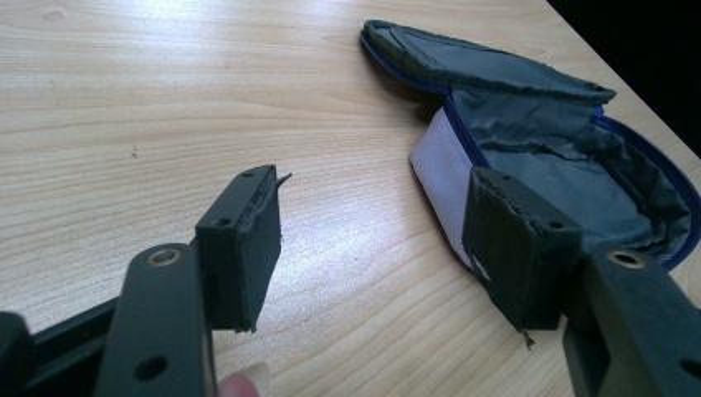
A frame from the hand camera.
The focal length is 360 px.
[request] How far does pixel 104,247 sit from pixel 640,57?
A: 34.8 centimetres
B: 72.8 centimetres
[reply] B
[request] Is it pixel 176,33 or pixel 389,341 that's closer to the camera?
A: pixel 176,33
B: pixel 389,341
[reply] B
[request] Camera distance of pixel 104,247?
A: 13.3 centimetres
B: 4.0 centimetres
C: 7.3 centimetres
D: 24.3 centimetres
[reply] A
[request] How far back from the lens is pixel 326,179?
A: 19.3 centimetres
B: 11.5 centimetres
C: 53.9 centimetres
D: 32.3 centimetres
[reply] A
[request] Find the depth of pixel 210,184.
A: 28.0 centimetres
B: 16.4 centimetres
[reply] B
